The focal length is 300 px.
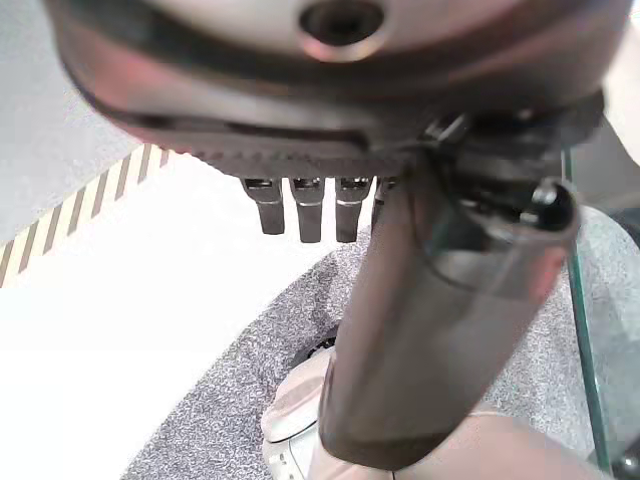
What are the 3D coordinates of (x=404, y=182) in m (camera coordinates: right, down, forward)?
(0.016, -0.011, 0.057)

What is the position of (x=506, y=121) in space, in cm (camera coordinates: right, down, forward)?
(3.2, -2.0, 5.1)

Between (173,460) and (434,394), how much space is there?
0.65 metres

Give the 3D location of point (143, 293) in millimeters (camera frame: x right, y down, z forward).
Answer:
(-346, 107, 611)

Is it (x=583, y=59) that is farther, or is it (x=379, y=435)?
(x=379, y=435)

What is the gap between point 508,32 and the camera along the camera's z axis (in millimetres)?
41

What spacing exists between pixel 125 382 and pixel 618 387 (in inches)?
38.26

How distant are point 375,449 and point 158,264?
637mm

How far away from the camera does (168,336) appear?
0.59 meters

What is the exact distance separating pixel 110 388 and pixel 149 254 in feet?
0.85

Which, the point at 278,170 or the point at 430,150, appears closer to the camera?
the point at 430,150

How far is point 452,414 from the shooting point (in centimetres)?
6.4

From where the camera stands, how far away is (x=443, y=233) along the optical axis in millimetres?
47

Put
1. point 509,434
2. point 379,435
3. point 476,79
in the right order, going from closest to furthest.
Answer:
point 476,79 < point 379,435 < point 509,434

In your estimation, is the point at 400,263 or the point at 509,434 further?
the point at 509,434

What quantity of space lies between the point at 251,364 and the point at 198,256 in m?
0.24

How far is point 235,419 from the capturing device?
1.780 feet

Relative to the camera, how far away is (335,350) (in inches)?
2.95

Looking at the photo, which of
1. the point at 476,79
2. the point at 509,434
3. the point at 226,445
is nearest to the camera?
the point at 476,79

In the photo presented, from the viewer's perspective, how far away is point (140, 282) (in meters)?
0.61

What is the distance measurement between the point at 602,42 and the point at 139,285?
70.4cm

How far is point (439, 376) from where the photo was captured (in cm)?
5.8

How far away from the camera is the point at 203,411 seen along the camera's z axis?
0.55m
